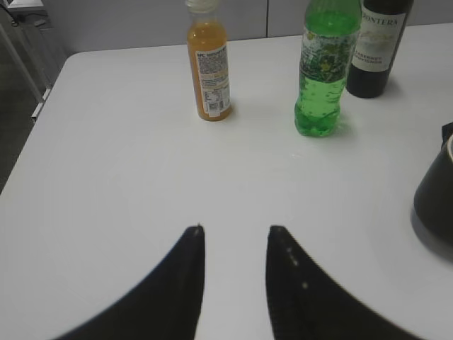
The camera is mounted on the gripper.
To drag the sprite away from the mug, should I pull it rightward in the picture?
no
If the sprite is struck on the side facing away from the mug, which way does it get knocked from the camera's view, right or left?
right
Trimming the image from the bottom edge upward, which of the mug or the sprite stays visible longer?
the sprite
